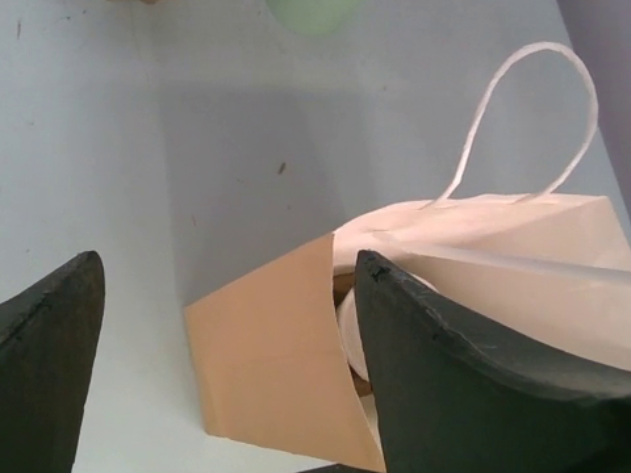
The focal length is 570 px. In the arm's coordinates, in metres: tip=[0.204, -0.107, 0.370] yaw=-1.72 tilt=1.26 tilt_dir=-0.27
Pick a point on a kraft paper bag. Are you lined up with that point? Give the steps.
Kraft paper bag: pixel (279, 400)
Going straight down, the gripper lands at: (75, 364)
Error right in the image ≈ 0.106 m
Error up in the image ≈ -0.030 m
Image right, in the arm's axes = (cos(yaw), sin(yaw)) = (cos(-1.72), sin(-1.72)) = (-0.149, -0.989)
Image up, in the arm's axes = (-sin(yaw), cos(yaw)) = (0.989, -0.149)
Move = error right × image right + error up × image up = 0.106 × (-0.149, -0.989) + (-0.030) × (0.989, -0.149) = (-0.045, -0.100) m
Target = tip + move = (0.204, -0.107) + (-0.045, -0.100) = (0.159, -0.207) m
Length of the move = √((-0.045)² + (-0.100)²) = 0.110 m
Lined up (within 0.02 m)? 0.110 ≥ 0.02, so no
